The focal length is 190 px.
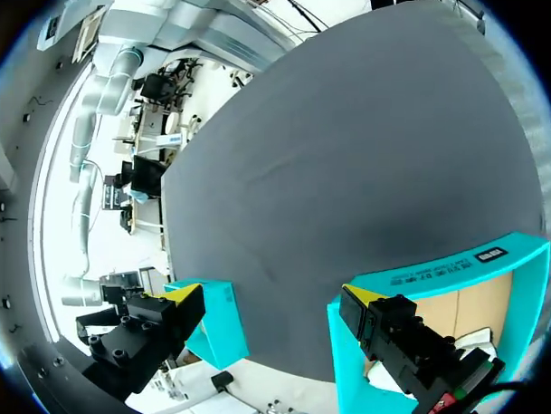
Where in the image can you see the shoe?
(478, 341)

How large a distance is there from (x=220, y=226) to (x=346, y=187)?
1.434 ft

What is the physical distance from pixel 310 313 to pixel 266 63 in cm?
101.8

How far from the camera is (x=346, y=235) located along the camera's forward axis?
36.0cm

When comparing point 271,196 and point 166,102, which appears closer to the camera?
point 271,196

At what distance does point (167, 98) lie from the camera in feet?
8.703

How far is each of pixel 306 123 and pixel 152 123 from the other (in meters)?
3.479

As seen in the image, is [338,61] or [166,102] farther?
[166,102]

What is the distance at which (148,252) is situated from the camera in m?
2.575

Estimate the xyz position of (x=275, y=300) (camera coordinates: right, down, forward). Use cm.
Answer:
(0.1, 24.9, 47.0)

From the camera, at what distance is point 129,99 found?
2631mm

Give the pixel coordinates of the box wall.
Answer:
(437, 275)

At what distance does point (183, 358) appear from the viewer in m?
2.378

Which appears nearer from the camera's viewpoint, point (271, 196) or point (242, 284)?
point (271, 196)

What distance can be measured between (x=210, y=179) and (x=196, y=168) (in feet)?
0.458

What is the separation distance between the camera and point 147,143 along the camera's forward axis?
2.577m

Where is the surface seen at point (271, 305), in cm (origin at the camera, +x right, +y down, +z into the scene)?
(-0.9, 27.1, 47.7)

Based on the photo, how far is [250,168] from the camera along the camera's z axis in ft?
1.786

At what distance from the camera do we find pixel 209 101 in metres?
2.263
